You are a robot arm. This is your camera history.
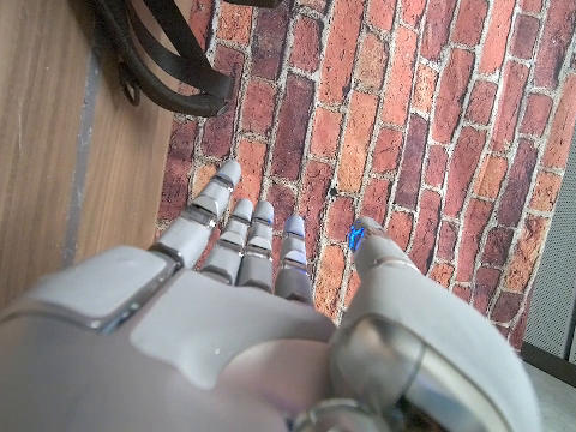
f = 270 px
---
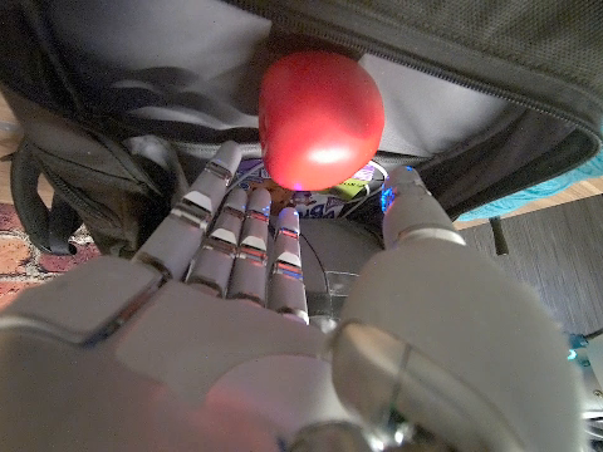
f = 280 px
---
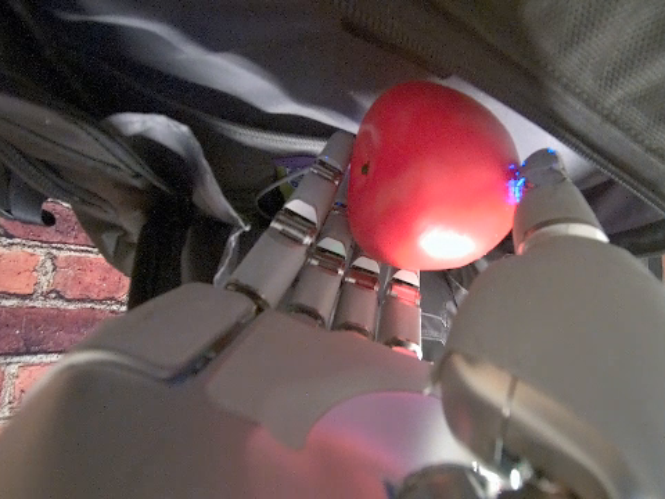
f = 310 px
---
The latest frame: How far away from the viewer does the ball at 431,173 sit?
0.101 m
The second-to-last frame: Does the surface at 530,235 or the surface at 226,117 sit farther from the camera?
The surface at 530,235
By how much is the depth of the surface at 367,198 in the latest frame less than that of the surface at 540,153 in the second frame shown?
0.067 m
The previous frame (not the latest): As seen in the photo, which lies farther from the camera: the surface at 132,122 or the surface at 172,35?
The surface at 132,122
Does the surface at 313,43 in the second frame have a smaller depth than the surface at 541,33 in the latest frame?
No
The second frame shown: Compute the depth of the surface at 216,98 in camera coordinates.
0.191 m
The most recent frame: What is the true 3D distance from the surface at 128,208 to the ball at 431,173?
0.175 m
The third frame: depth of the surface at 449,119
0.104 m
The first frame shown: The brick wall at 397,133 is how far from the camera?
0.570 m
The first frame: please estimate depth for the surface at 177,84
0.328 m
